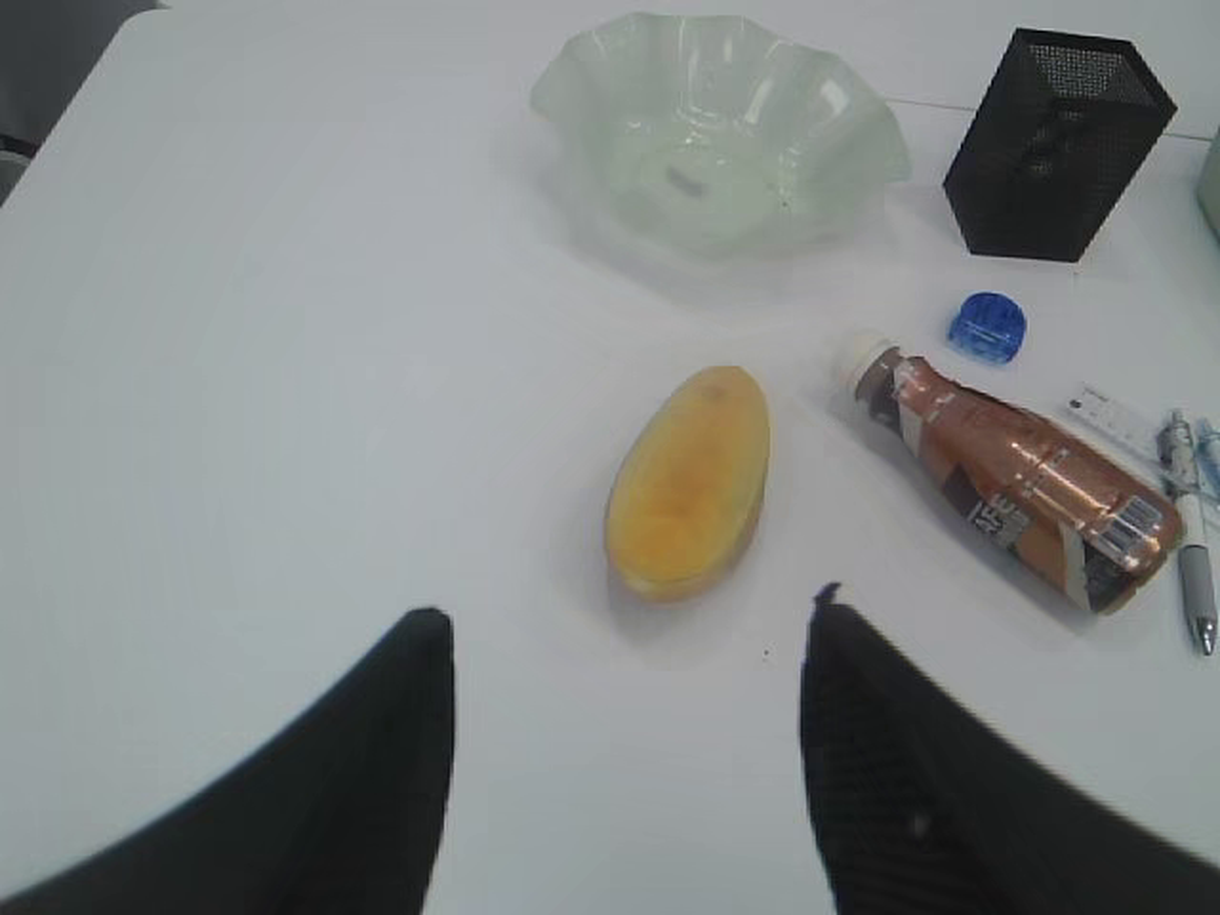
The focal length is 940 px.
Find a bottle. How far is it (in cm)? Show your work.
Location: (1043, 496)
Edges: (964, 515), (1031, 414)
Span in the image = sqrt((1031 - 964)^2 + (515 - 414)^2) = 121 px
Actual span: about 5.3 cm
Distance = focal length * actual span / span in the image = 940 * 5.3 / 121 = 41.2 cm
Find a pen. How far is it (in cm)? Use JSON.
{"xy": [1175, 439], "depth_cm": 48.8}
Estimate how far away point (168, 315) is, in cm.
46.5
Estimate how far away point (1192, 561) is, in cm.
44.0
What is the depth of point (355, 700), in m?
0.093
